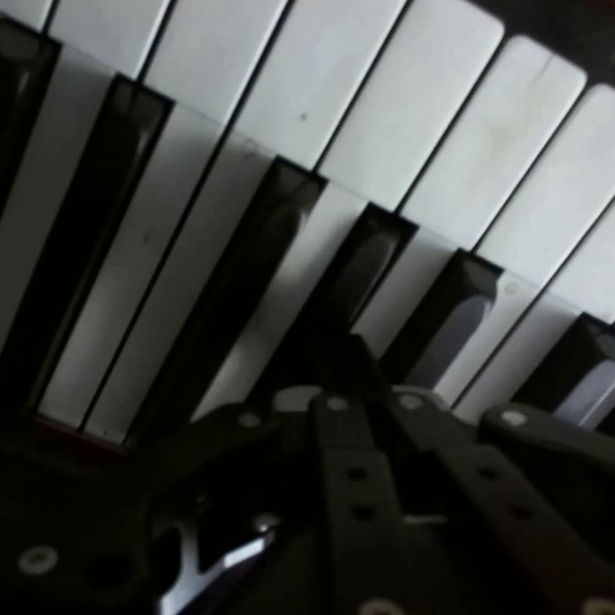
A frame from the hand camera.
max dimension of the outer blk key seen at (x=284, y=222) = 8 centimeters
